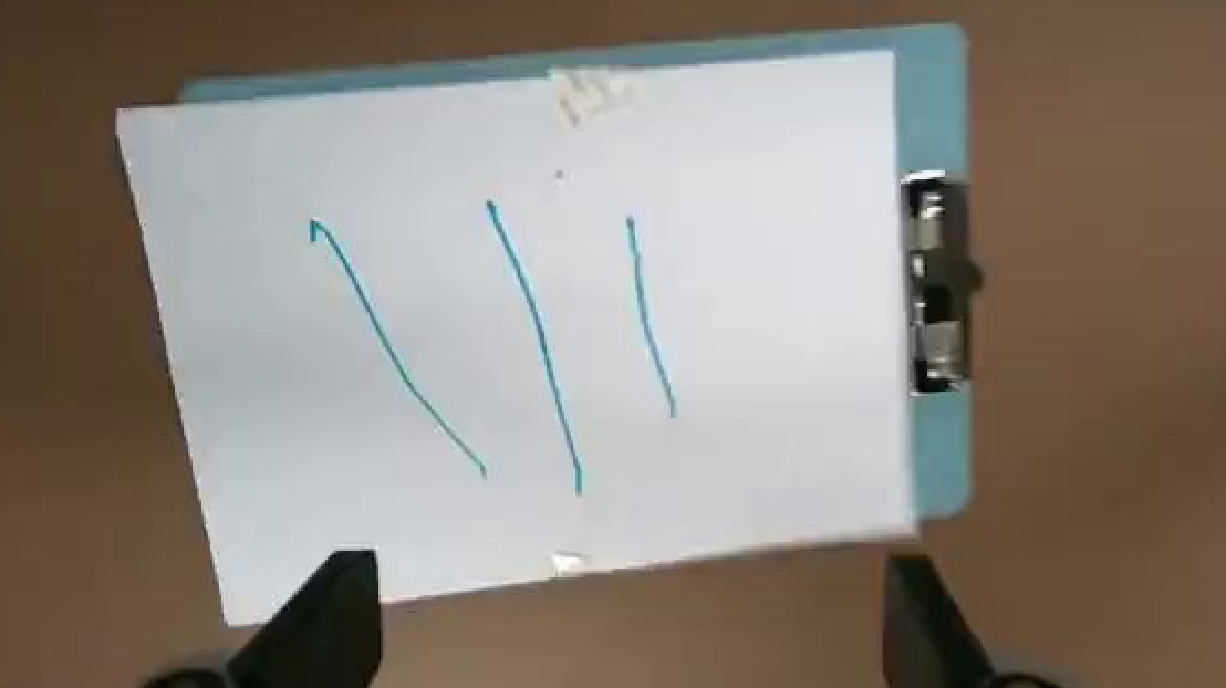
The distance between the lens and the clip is 14.8 inches.
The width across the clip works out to 1.3 inches.
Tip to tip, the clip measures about 3.8 inches.
